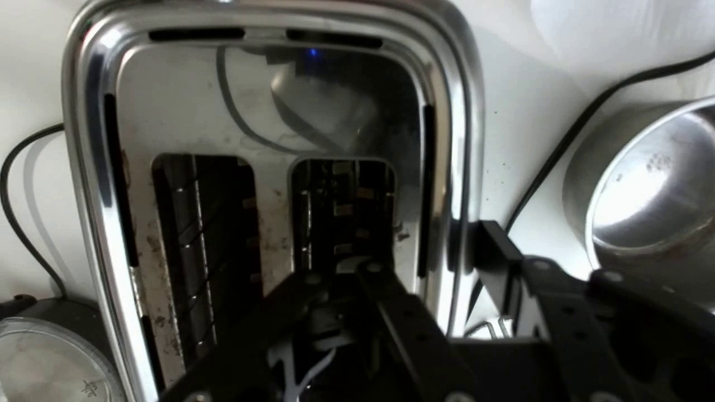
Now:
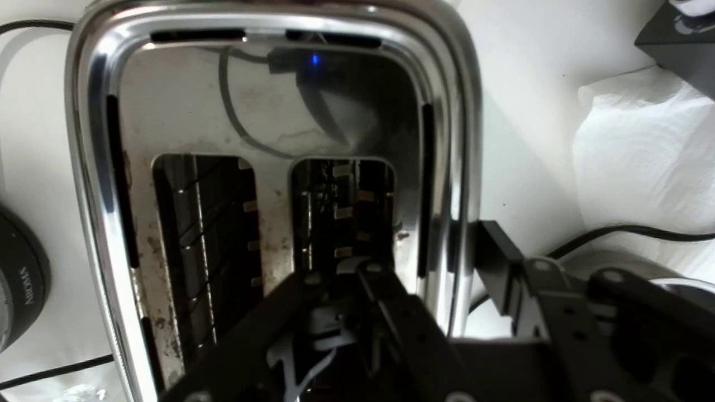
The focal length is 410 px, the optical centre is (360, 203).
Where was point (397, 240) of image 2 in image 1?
moved
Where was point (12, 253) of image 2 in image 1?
[98, 331]
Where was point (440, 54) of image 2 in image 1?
moved
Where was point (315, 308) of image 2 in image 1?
on the gripper
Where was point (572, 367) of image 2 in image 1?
on the gripper
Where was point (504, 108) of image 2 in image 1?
hidden
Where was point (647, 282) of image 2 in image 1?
on the gripper
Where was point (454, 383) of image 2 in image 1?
on the gripper
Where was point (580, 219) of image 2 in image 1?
[577, 93]
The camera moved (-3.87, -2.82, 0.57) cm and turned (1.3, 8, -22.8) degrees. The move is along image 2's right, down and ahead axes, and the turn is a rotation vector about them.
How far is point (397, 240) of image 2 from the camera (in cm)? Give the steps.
Match in image 1: it moved, so can't triangulate
Depth: about 15.0 cm
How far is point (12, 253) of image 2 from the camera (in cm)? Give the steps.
Match in image 1: (98, 331)
Lens distortion: small
Corrected for the turn = (98, 331) rotated by (-1.3, -8, 22.8) degrees = (-28, 219)
Disparity in x = -28 - 12 = -40 px
Pixels from centre = -28 - 360 = -388 px
Depth = (focal length * move right - pixels from centre * move ahead) / disparity = (410 * (-3.87) - (-388) * 0.57) / (-40) = (-1586.7 - (-221.16)) / (-40) = -1365.54 / (-40) = 34.1 cm
